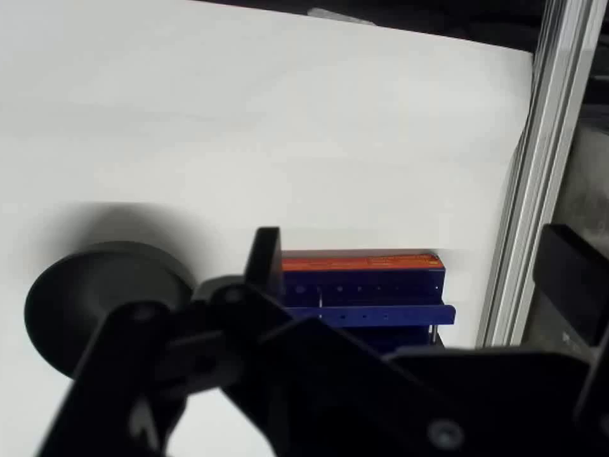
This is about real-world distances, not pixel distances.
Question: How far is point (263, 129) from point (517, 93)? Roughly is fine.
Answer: 26 centimetres

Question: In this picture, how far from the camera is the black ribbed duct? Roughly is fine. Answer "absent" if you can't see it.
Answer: absent

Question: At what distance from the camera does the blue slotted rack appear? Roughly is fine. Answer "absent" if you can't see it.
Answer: 51 centimetres

